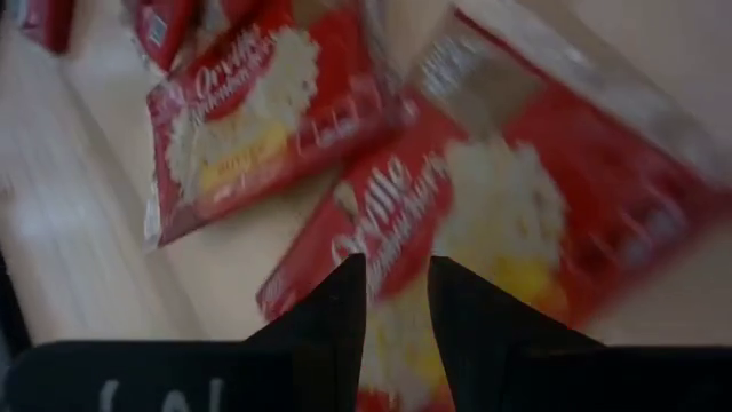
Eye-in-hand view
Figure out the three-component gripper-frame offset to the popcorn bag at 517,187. 3.9 cm to the right, 2.1 cm up and 2.1 cm forward.
